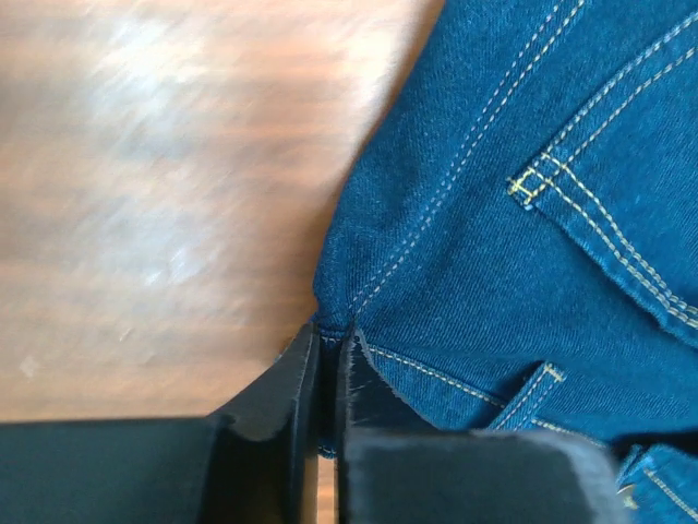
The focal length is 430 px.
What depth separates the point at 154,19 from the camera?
0.119m

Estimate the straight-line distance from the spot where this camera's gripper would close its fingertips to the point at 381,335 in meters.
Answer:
0.017

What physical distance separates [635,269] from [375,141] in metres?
0.105

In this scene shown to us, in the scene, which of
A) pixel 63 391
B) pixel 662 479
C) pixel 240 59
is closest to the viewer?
pixel 240 59

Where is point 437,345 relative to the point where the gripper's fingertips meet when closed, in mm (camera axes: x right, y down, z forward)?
(37, 4, 4)

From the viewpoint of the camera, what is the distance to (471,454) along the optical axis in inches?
1.26

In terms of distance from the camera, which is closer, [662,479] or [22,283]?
[22,283]

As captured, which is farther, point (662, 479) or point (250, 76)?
point (662, 479)

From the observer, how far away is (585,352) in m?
0.160

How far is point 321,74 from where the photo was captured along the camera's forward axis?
131 mm

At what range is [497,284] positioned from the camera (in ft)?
0.481

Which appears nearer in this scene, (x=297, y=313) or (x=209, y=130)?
(x=209, y=130)

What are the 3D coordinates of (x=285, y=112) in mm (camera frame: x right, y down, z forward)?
(-22, -48, 133)

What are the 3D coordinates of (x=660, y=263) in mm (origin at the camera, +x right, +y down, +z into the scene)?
(112, -1, 155)

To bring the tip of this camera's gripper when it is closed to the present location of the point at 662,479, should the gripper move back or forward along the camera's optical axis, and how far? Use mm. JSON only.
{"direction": "forward", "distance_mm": 44}

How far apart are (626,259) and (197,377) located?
0.539 ft

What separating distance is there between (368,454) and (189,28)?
0.430 ft

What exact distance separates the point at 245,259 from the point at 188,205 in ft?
0.085

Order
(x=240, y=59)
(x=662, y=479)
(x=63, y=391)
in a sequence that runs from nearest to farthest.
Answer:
1. (x=240, y=59)
2. (x=63, y=391)
3. (x=662, y=479)

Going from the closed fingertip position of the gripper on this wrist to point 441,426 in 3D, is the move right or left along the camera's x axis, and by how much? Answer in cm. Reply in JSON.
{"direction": "right", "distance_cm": 4.1}

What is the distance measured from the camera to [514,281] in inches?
5.81

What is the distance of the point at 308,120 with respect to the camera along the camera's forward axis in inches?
5.32

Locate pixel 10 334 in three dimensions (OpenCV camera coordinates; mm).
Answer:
(-119, 24, 145)

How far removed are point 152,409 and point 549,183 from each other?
0.167 metres

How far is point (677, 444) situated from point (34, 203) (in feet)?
0.894

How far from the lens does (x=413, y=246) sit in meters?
0.142

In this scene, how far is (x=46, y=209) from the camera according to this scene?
13.2cm
